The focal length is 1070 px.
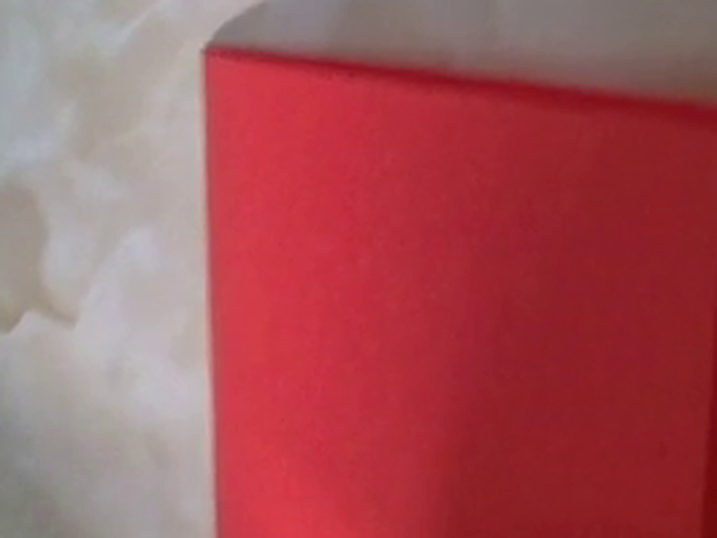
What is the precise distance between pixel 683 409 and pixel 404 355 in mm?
32

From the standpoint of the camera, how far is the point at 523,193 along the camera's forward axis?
91 millimetres

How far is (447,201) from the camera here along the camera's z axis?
0.098 meters

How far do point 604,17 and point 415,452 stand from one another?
46mm

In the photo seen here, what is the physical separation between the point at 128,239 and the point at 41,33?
37 mm

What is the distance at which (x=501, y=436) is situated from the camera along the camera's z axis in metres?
0.096

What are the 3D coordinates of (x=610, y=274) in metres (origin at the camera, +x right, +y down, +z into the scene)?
(0.020, 0.000, 0.084)

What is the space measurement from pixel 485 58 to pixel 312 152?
2.1 centimetres

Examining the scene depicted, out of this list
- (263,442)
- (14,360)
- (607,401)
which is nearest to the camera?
(607,401)

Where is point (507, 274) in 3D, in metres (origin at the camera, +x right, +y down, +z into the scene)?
(0.013, 0.001, 0.093)

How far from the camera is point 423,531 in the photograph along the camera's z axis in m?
0.106

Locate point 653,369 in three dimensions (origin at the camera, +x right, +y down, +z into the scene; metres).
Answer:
(0.023, 0.008, 0.082)

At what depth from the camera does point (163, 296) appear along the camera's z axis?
0.529 feet

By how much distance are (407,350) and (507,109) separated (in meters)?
0.027

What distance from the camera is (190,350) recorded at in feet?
0.521

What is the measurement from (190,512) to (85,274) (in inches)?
1.68

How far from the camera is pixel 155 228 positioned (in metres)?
0.160

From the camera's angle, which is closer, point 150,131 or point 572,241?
point 572,241

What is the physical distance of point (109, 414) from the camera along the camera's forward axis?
0.181 m

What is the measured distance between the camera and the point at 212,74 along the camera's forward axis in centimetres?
13.3

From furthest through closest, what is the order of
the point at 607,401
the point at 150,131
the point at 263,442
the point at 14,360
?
1. the point at 14,360
2. the point at 150,131
3. the point at 263,442
4. the point at 607,401

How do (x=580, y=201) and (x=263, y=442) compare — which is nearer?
(x=580, y=201)

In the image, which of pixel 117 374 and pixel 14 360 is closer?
pixel 117 374
